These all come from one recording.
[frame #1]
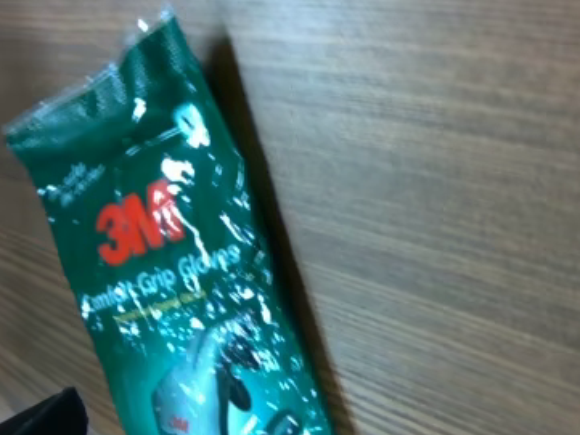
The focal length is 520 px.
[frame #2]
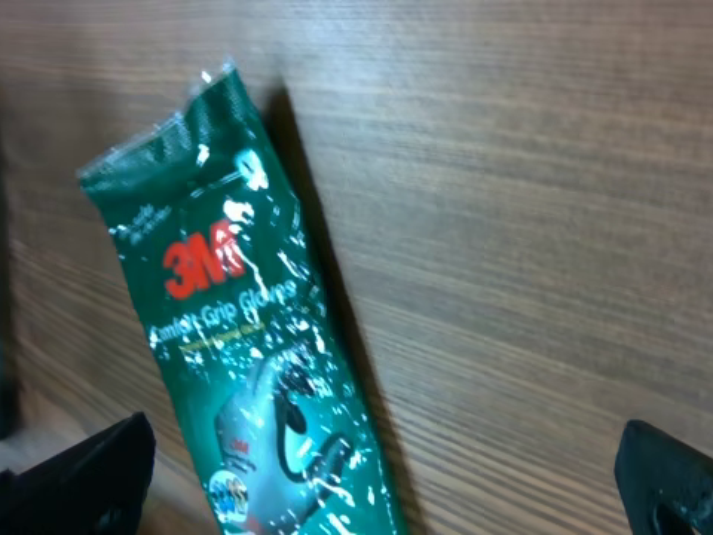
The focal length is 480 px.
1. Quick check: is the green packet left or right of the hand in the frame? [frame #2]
Left.
